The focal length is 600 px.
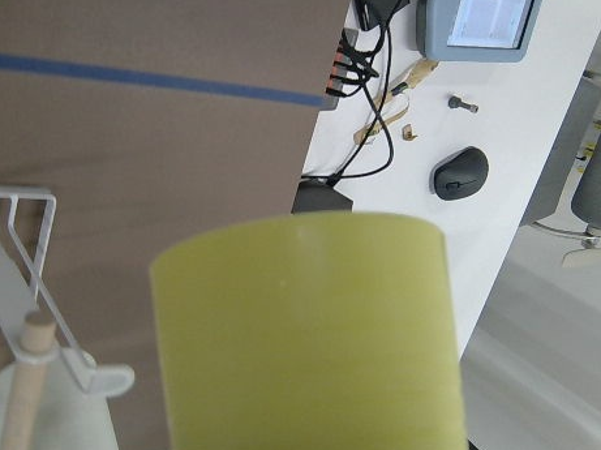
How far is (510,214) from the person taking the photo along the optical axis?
43.80 inches

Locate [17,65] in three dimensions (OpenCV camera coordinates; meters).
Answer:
(-0.177, -0.100, 0.366)

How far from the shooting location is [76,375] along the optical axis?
320 millimetres

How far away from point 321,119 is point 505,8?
0.30m

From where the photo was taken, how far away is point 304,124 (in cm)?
54.4

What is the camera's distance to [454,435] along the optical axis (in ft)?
0.40

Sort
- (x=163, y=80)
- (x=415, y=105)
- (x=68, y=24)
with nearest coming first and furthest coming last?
(x=68, y=24)
(x=163, y=80)
(x=415, y=105)

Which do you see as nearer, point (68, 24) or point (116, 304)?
point (68, 24)

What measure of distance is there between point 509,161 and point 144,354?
71.7 cm

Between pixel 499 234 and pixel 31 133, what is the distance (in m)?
0.91

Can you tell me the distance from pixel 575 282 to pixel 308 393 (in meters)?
2.50

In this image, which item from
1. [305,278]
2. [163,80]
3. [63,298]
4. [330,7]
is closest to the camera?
[305,278]

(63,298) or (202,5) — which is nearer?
(202,5)

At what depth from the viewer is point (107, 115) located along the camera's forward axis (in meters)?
0.42

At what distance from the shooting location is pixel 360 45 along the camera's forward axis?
671 millimetres

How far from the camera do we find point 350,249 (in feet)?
0.37

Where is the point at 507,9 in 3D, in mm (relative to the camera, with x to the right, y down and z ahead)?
(269, -280, 782)

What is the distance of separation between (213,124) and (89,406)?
231 millimetres

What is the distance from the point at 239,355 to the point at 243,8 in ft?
1.27

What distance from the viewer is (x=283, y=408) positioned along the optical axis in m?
0.11

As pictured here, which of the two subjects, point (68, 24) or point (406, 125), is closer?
point (68, 24)

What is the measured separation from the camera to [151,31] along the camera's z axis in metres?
0.41

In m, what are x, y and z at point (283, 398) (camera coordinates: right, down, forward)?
(-0.003, 0.031, 0.111)
